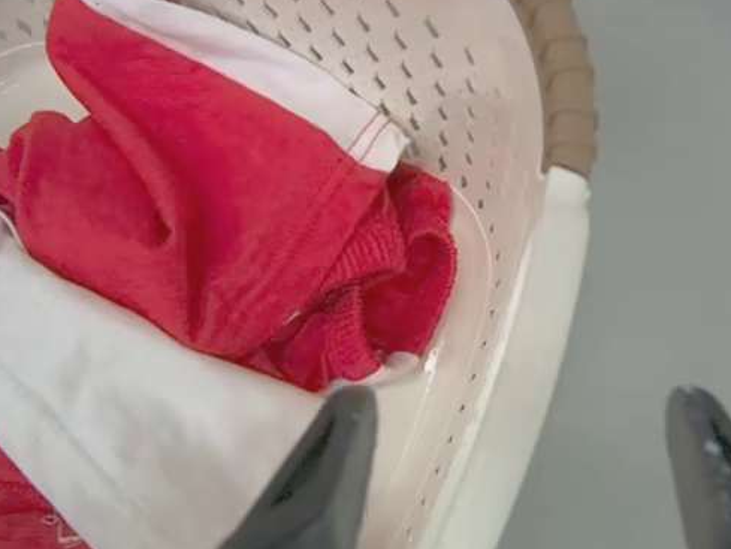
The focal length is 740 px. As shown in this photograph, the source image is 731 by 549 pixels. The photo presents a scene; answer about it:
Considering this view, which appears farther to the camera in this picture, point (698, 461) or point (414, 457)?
point (414, 457)

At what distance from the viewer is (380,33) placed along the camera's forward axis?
9.43 inches

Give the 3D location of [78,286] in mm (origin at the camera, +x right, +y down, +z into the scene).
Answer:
(-93, 5, 262)

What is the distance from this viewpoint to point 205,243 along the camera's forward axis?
266 mm

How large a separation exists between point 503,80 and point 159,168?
130mm

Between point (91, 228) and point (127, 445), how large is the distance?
0.236 ft

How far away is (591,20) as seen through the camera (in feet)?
1.051

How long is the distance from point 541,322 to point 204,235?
0.159 meters

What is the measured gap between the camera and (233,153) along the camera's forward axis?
10.79 inches

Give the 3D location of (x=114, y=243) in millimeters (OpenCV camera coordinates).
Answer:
(-80, -9, 258)

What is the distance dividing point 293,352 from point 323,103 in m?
0.092

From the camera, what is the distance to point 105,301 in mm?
262

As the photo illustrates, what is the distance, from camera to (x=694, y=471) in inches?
3.38

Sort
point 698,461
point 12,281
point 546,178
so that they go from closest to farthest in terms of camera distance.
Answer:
point 698,461 < point 546,178 < point 12,281

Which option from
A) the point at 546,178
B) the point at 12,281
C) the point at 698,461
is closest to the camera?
the point at 698,461

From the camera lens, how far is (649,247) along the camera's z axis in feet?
0.964

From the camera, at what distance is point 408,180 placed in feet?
0.951

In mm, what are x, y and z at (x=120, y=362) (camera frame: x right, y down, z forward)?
(-81, 30, 261)

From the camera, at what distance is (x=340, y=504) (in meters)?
0.087

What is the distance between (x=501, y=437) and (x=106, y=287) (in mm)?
172

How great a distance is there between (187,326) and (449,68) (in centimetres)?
12.0

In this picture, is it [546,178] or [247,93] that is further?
[247,93]

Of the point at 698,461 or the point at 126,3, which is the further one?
the point at 126,3
